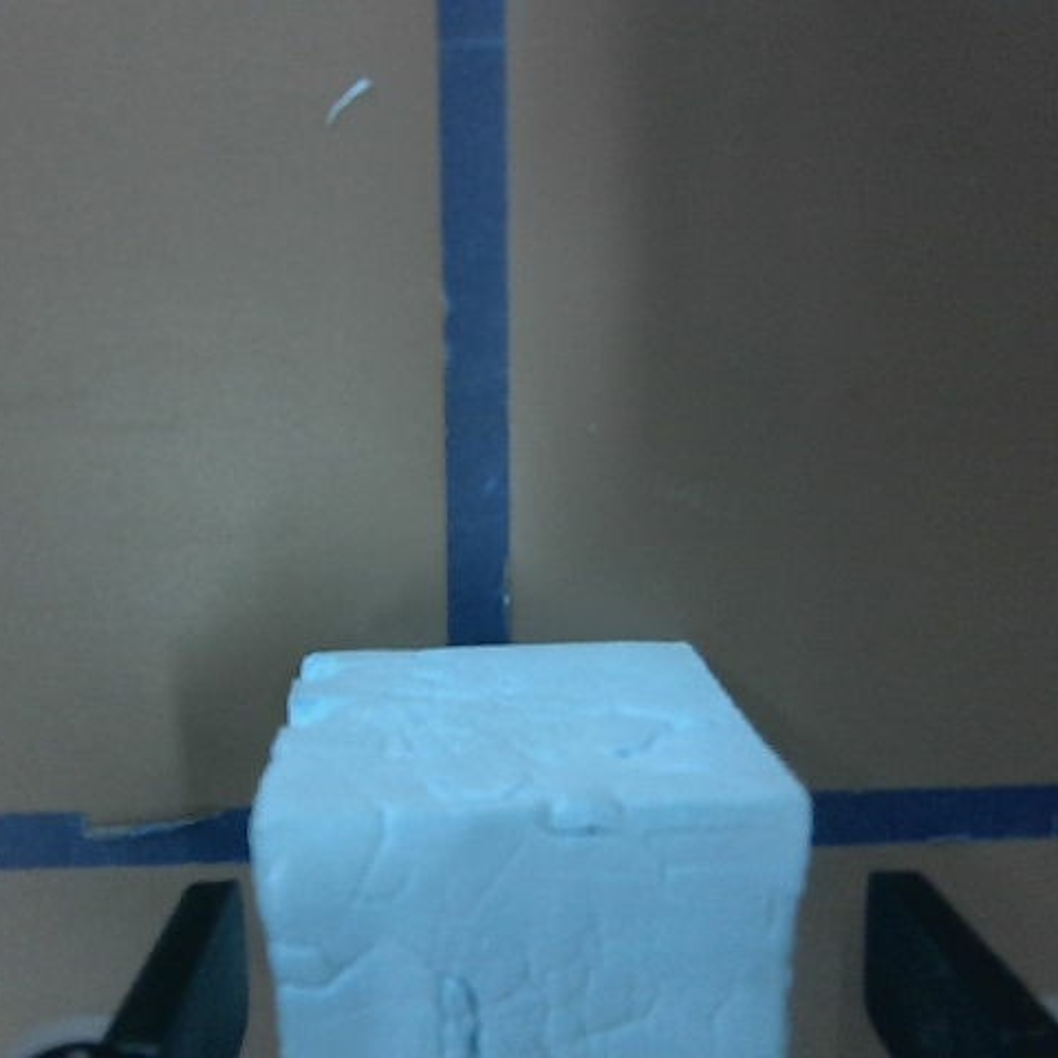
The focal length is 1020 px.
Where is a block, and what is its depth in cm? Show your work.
Pixel: (530, 849)
Edge pixels: (252, 850), (807, 850)
Size in pixels = 807 - 252 = 555 px
Physical size ≈ 5.9 cm
Depth = focal length * physical size / size in pixels = 1020 * 5.9 / 555 = 10.8 cm
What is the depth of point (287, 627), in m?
0.163
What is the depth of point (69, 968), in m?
0.173
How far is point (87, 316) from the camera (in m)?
0.153
